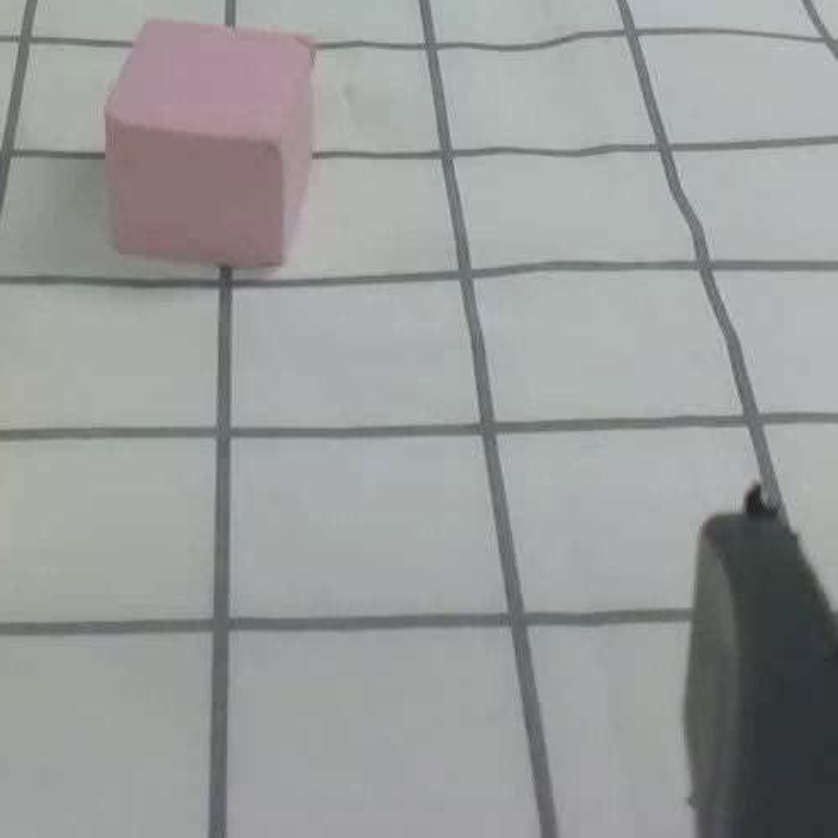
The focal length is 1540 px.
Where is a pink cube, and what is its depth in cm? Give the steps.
Position in the image: (209, 102)
Opposite edges: (197, 262), (216, 27)
Size in pixels = sqrt((216 - 197)^2 + (262 - 27)^2) = 236 px
Physical size ≈ 4.7 cm
Distance from the camera = focal length * physical size / size in pixels = 1540 * 4.7 / 236 = 30.7 cm
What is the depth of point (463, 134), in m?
0.34
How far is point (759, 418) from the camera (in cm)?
28.2
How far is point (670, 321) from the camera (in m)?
0.30
